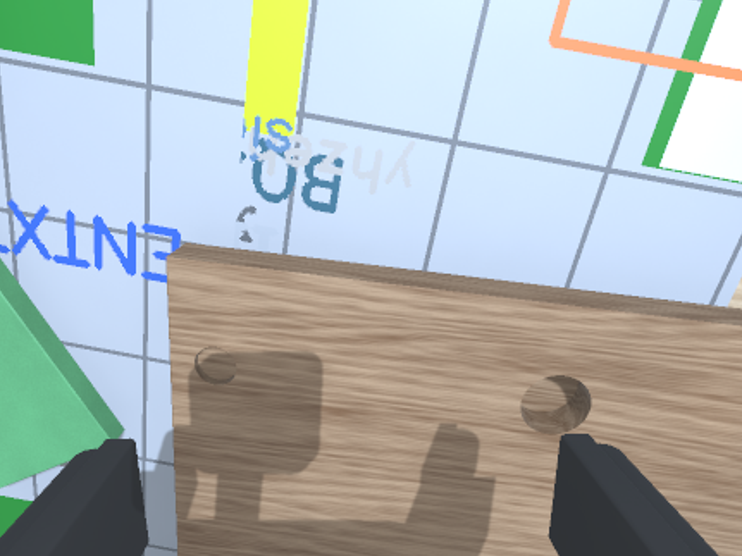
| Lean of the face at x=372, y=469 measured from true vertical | 90 deg |
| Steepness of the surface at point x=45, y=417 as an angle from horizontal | 0 deg |
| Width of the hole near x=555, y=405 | 2 centimeters |
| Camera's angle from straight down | 19 deg |
